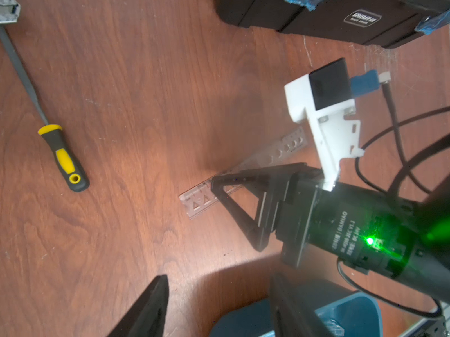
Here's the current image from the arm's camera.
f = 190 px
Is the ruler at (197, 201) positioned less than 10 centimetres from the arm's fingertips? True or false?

false

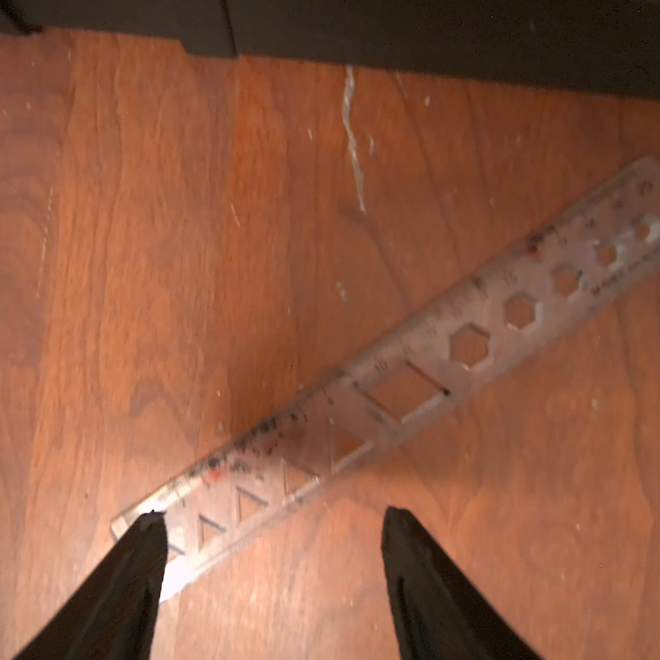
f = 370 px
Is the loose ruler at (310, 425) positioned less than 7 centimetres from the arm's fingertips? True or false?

true

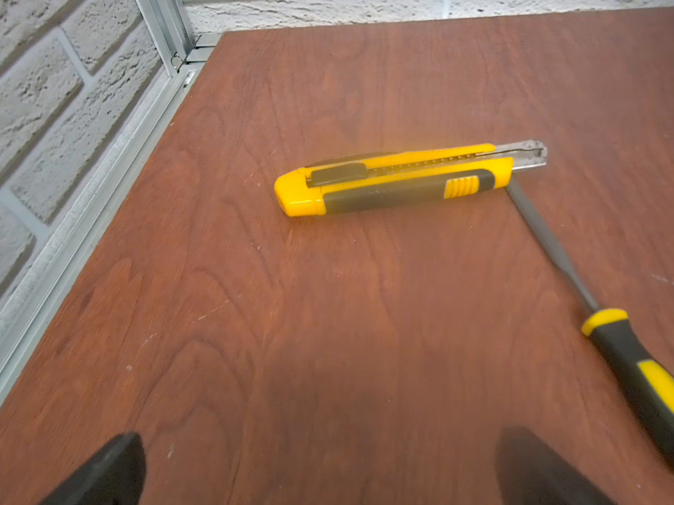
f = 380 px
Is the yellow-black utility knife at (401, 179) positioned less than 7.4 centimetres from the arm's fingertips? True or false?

false

